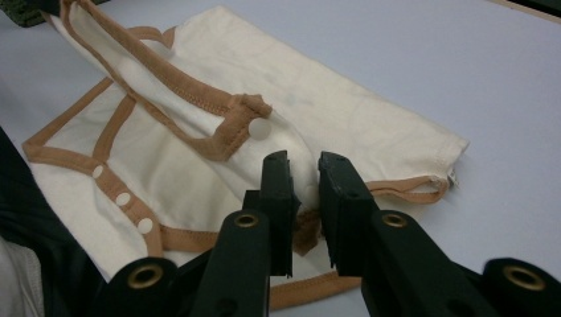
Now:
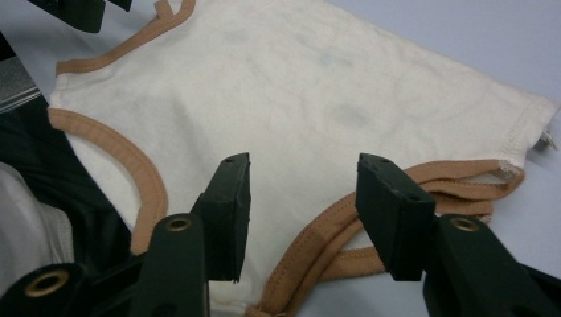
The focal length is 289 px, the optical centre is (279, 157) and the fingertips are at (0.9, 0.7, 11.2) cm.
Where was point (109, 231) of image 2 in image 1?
[77, 267]
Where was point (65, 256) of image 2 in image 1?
[34, 295]
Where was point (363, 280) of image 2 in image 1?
[302, 307]
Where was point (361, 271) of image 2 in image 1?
[302, 299]
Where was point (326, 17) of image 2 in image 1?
[291, 58]
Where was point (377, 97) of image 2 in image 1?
[334, 129]
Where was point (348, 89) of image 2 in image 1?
[310, 123]
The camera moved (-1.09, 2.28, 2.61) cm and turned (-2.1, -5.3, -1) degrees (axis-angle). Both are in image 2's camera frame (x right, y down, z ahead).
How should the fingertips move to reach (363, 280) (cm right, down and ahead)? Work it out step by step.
Same point in image 1: (302, 307)
Lens distortion: small
With the camera's turn undone = (302, 307) rotated by (2.1, 5.3, 1) degrees = (326, 296)
Disparity in x = 326 - 363 = -37 px
Pixels from centre = 326 - 279 = 47 px
Depth = (focal length · move right - pixels from centre · move ahead) / disparity = (289 · (-1.09) - 47 · 2.61) / (-37) = (-315.01 - 122.67) / (-37) = -437.68 / (-37) = 11.8 cm
Right of the camera = (x - centre x) · depth / focal length = (363 - 279) · 11.8 / 289 = 3.4 cm
Down from the camera = (y - centre y) · depth / focal length = (280 - 157) · 11.8 / 289 = 5.0 cm
From the fingertips = (right, down, depth) - fingertips = (3.4, 5.0, 11.8) - (0.9, 0.7, 11.2) = (2.5, 4.3, 0.6) cm
If I closed now, would that point be between the fingertips? no
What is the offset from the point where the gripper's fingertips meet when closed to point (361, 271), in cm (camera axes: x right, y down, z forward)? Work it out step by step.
Same point in image 1: (302, 299)
Lens distortion: small
With the camera's turn undone = (302, 299) rotated by (2.1, 5.3, 1) degrees = (326, 288)
Disparity in x = 326 - 361 = -35 px
Pixels from centre = 326 - 279 = 47 px
Depth = (focal length · move right - pixels from centre · move ahead) / disparity = (289 · (-1.09) - 47 · 2.61) / (-35) = (-315.01 - 122.67) / (-35) = -437.68 / (-35) = 12.5 cm
Right of the camera = (x - centre x) · depth / focal length = (361 - 279) · 12.5 / 289 = 3.5 cm
Down from the camera = (y - centre y) · depth / focal length = (271 - 157) · 12.5 / 289 = 4.9 cm
From the fingertips = (right, down, depth) - fingertips = (3.5, 4.9, 12.5) - (0.9, 0.7, 11.2) = (2.6, 4.2, 1.3) cm
If I closed now, would that point be between the fingertips? no
